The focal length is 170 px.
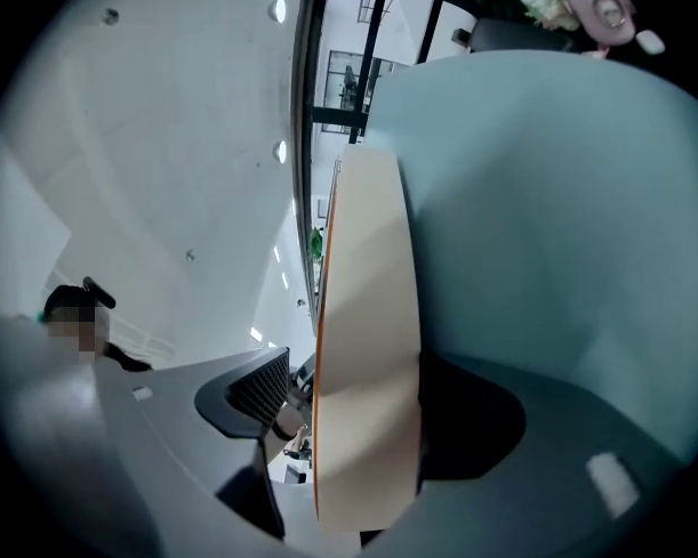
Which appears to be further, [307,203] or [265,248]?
[265,248]

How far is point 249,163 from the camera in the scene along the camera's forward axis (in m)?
3.354

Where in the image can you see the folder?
(364, 323)

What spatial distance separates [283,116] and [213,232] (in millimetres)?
4243

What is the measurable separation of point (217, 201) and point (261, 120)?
2515 mm

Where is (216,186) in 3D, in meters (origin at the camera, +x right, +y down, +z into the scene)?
(-2.653, -1.790, 2.656)

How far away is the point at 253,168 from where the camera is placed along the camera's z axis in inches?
138.41

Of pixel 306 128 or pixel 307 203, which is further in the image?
pixel 307 203

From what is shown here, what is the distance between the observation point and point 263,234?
148.27 inches

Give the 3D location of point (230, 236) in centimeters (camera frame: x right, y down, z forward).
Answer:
(-243.7, -83.4, 306.6)

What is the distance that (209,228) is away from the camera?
8.747 ft

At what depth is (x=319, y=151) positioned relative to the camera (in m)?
5.332

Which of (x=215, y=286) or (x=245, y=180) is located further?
(x=245, y=180)

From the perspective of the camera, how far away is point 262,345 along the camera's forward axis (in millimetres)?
5246

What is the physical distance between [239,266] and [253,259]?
0.361 m

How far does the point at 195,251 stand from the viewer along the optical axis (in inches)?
95.32

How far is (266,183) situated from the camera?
397.1 centimetres

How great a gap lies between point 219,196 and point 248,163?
1266mm
